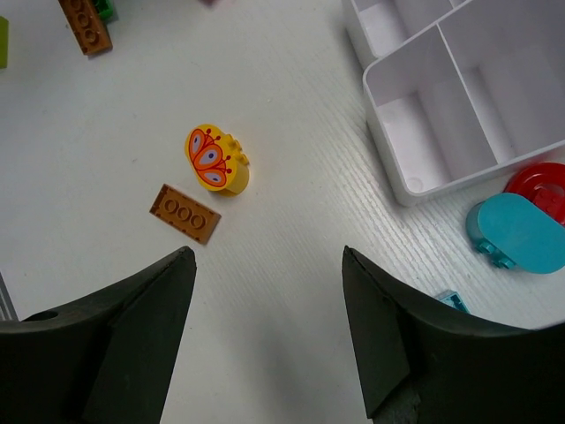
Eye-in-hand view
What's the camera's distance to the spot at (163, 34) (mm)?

365 millimetres

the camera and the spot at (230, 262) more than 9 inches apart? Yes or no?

yes

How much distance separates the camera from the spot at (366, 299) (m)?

0.11 metres

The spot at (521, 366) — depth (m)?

0.04 metres

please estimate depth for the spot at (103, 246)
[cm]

35 centimetres

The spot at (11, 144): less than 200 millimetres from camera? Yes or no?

no

